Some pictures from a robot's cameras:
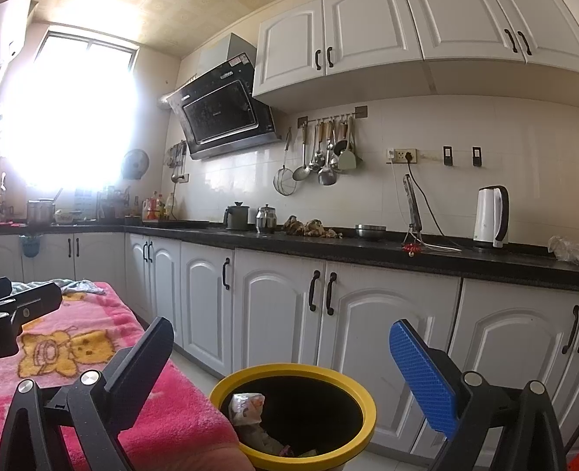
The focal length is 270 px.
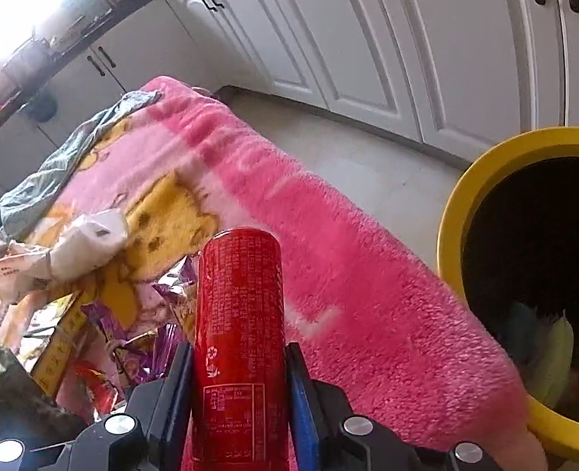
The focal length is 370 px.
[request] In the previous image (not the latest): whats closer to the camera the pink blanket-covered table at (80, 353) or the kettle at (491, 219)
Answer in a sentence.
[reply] In the comparison between the pink blanket-covered table at (80, 353) and the kettle at (491, 219), the closer to the camera is the pink blanket-covered table.
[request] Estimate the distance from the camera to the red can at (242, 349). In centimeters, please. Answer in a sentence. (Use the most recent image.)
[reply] Looking through the camera, the red can at (242, 349) is about 10.2 centimetres away.
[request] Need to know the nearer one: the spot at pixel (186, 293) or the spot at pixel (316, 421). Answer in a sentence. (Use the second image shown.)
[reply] When the spot at pixel (186, 293) and the spot at pixel (316, 421) are compared by distance to the camera, the closer is the spot at pixel (316, 421).
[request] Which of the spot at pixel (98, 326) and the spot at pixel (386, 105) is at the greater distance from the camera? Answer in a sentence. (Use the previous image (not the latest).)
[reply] Of the spot at pixel (98, 326) and the spot at pixel (386, 105), the one farther from the camera is the spot at pixel (386, 105).
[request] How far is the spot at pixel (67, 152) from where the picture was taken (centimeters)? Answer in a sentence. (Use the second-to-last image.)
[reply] The spot at pixel (67, 152) lies at roughly 161.5 centimetres from the camera.
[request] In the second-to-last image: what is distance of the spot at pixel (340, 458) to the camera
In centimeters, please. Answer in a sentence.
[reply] The camera is separated from the spot at pixel (340, 458) by 24.4 centimetres.
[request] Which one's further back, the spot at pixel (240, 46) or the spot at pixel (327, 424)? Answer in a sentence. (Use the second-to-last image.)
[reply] Between the spot at pixel (240, 46) and the spot at pixel (327, 424), the more distant from the lens is the spot at pixel (240, 46).
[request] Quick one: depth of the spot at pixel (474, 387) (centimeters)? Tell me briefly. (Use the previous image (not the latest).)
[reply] The depth of the spot at pixel (474, 387) is 6.2 centimetres.
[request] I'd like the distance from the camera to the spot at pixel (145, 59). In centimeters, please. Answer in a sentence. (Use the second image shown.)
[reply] Along the camera's viewing axis, the spot at pixel (145, 59) is 151.6 centimetres out.
